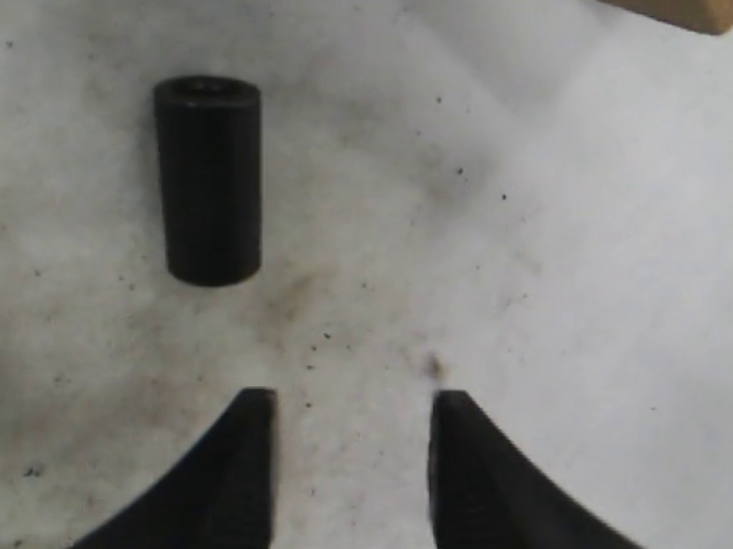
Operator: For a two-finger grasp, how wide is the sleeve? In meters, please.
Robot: About 0.017 metres
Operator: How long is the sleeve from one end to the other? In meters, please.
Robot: About 0.037 metres
